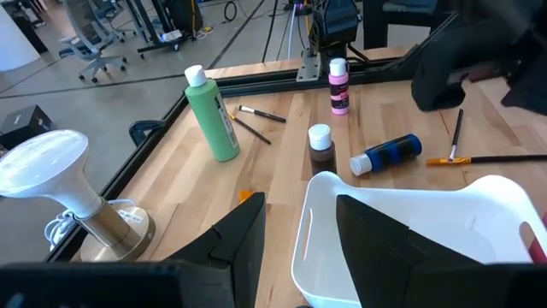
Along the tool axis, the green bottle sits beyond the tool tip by 0.328 m.
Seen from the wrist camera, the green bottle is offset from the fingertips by 0.114 m left.
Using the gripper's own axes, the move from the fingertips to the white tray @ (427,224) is 0.161 m right, 0.123 m down and 0.170 m forward.
